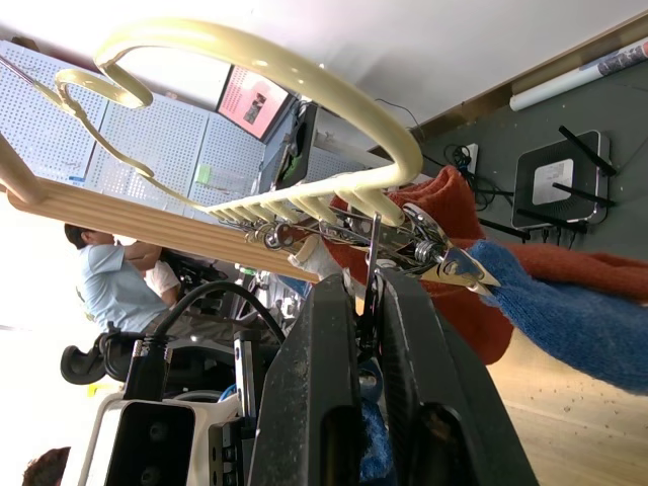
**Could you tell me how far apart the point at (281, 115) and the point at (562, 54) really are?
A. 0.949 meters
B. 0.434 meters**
A

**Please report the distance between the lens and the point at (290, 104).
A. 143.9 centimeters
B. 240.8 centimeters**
A

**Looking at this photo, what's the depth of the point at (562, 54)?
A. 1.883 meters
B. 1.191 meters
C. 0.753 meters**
B

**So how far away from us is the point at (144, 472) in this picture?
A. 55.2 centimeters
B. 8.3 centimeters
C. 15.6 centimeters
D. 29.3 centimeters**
C

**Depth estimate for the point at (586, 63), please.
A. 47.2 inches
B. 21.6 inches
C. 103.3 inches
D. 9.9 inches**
A

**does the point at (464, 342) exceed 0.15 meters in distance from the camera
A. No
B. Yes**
A

